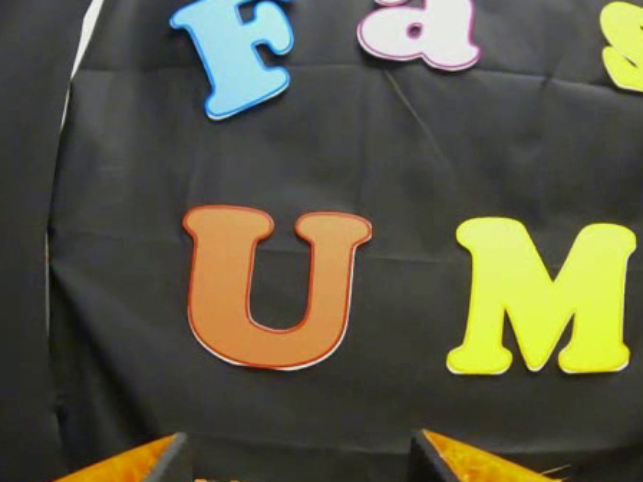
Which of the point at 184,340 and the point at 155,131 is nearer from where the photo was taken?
the point at 184,340

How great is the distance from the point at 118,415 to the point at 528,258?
0.762 m

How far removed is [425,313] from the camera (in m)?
0.675

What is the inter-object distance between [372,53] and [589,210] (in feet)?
1.550

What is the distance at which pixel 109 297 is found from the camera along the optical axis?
713 millimetres

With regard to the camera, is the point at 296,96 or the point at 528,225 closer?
the point at 528,225

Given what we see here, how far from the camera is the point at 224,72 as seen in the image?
762 millimetres

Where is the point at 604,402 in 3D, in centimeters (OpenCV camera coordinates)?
(47.7, 30.6, 61.7)

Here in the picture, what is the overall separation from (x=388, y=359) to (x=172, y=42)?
761mm

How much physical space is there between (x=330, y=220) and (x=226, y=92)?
32.3cm

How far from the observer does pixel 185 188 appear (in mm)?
745

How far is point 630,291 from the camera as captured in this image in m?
0.632

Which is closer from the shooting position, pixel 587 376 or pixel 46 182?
pixel 587 376

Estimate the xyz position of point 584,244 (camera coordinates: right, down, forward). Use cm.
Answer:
(42.5, 0.6, 65.3)

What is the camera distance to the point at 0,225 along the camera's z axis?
2.035 feet

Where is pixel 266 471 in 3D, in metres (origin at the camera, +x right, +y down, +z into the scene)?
(-0.090, 0.429, 0.661)

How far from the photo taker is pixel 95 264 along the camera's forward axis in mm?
719

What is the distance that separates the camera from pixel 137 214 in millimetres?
732

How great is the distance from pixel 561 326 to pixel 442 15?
64.3 cm

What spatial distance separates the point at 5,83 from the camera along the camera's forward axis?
597 mm

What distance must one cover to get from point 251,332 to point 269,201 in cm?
23.6
